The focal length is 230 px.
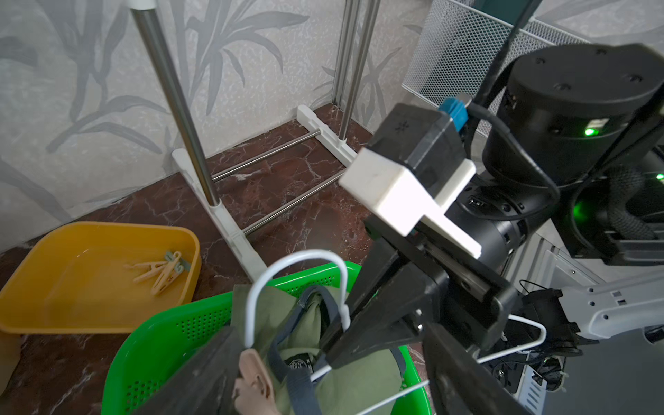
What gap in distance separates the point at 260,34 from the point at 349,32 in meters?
0.303

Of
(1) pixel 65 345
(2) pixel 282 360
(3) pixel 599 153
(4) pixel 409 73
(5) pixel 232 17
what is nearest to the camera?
(3) pixel 599 153

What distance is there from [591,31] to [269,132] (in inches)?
28.41

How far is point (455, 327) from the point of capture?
152 mm

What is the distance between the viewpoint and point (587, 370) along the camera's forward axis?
461mm

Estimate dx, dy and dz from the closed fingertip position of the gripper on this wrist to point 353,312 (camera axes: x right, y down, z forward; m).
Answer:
(0.015, 0.014, 0.057)

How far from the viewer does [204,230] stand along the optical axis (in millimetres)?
499

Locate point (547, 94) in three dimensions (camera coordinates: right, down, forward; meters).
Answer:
(0.106, -0.052, 0.114)

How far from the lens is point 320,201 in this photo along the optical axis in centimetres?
59.3

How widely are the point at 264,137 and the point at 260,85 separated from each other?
13.1 cm

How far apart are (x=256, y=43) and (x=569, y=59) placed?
2.002ft

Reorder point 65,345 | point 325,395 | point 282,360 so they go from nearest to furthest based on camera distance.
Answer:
point 325,395 → point 282,360 → point 65,345

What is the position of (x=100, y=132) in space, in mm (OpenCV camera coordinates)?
(-436, -131, 440)

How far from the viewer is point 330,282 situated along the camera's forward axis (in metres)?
0.413

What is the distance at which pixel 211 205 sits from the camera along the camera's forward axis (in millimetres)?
466

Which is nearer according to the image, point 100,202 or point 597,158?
point 597,158

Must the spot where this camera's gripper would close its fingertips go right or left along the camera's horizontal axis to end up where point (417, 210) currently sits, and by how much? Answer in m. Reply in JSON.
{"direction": "right", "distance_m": 0.037}

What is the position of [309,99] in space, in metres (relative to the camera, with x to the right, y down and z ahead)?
(-0.075, -0.347, 0.805)

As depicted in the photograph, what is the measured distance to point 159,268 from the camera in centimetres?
42.4

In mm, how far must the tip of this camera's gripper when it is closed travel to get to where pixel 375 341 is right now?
77

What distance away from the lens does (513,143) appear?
12.9cm

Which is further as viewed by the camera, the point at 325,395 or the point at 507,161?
the point at 325,395

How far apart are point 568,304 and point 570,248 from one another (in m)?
0.278

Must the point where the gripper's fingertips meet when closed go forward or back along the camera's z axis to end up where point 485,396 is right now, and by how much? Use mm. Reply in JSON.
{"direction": "back", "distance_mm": 36}

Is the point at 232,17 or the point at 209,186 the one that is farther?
the point at 232,17

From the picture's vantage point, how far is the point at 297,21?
1.988 ft

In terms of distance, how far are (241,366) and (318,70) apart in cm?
79.4
